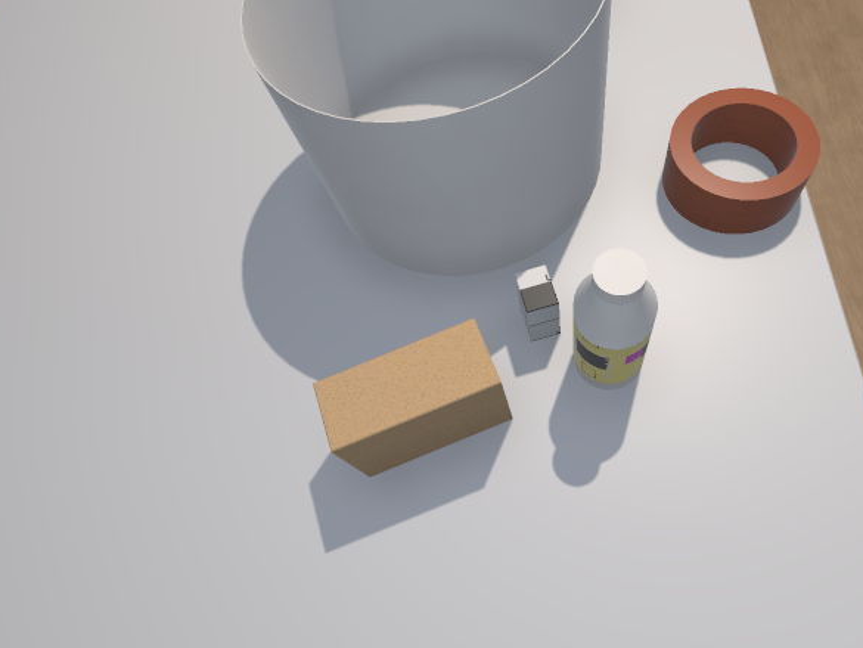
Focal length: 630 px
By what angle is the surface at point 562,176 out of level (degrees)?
About 90 degrees
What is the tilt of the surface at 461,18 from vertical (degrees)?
About 0 degrees
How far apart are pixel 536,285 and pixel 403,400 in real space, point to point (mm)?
About 129 millimeters
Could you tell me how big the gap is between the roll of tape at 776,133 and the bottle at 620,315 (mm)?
About 111 millimeters
